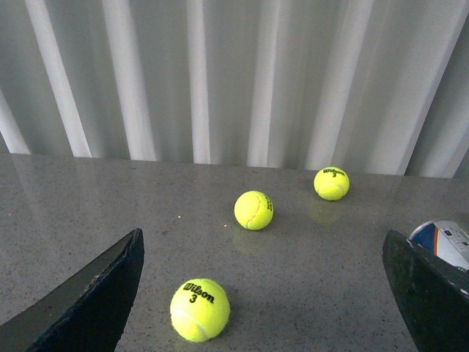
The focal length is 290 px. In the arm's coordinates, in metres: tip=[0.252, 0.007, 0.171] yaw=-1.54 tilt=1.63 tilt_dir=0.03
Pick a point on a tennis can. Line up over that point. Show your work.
Tennis can: pixel (442, 237)
Going straight down, the gripper lands: below the image
Gap right in the image ~ 0.221 m
Gap up in the image ~ 0.170 m
Image right, in the arm's axes = (cos(yaw), sin(yaw)) = (cos(-1.54), sin(-1.54)) = (0.031, -1.000)
Image up, in the arm's axes = (-sin(yaw), cos(yaw)) = (1.000, 0.031)
Move = gap right * image right + gap up * image up = 0.221 * (0.031, -1.000) + 0.170 * (1.000, 0.031) = (0.177, -0.216) m
New position = tip + move = (0.252, 0.007) + (0.177, -0.216) = (0.429, -0.209) m
Distance to move = sqrt(0.177**2 + (-0.216)**2) = 0.279 m
Lined up before moving (within 0.02 m)? 0.279 >= 0.02, so no
